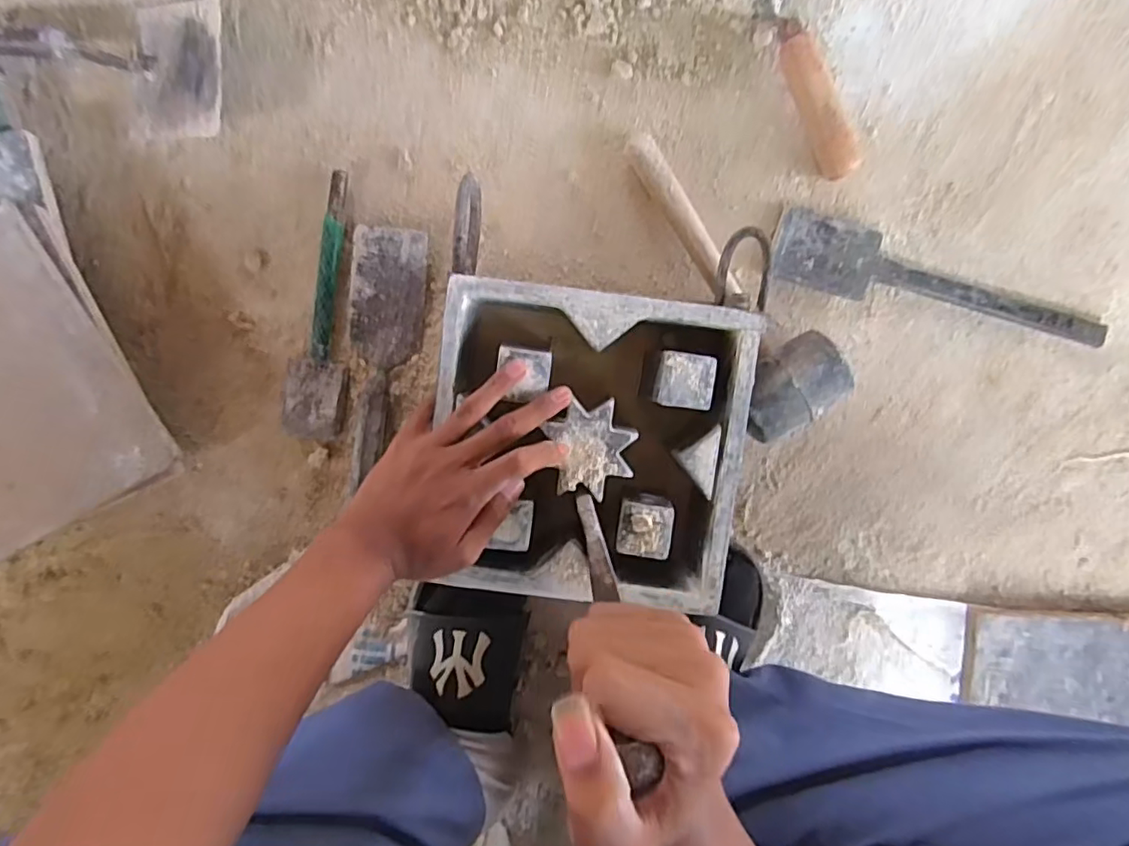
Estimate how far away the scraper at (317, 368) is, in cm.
54.5
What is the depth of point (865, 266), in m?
0.541
